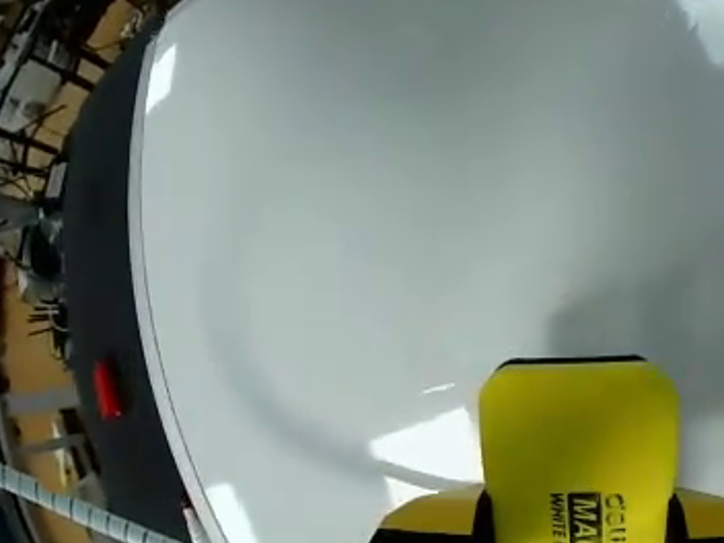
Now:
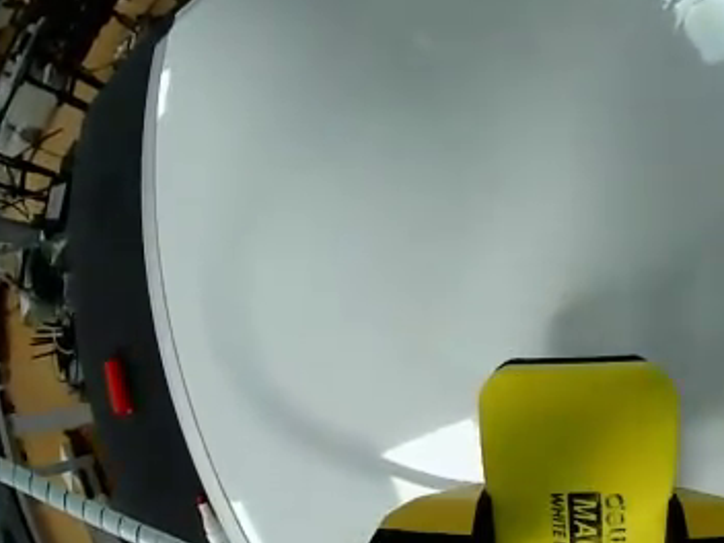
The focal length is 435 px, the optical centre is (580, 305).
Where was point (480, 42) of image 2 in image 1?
[483, 43]
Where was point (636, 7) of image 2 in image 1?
[644, 13]
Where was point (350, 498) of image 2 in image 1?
[340, 498]
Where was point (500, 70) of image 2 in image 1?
[503, 74]
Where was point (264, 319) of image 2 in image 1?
[257, 319]
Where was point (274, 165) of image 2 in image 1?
[270, 162]
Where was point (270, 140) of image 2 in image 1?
[267, 136]
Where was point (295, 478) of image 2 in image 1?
[285, 477]
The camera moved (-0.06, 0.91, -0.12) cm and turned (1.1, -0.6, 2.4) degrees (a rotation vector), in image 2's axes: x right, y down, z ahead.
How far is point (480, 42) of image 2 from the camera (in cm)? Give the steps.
Same point in image 1: (483, 43)
Lens distortion: too large to triangulate
Depth by eye ≈ 17.3 cm
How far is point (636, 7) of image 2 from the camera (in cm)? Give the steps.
Same point in image 1: (644, 13)
Lens distortion: too large to triangulate
Depth by eye ≈ 17.5 cm
